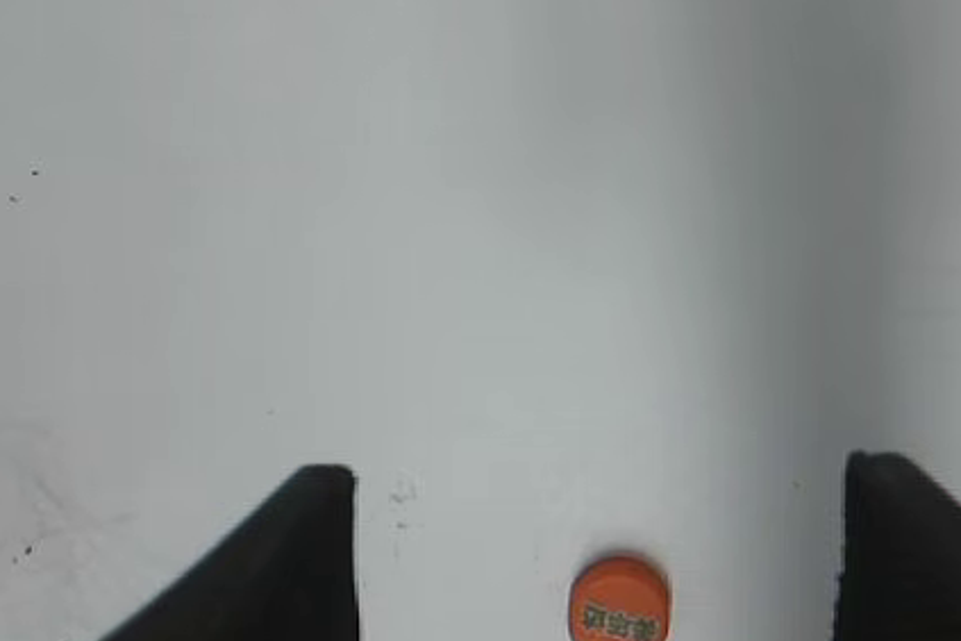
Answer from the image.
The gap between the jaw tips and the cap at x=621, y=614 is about 195 mm.
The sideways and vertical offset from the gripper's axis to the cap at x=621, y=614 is 8 mm right and 129 mm down.
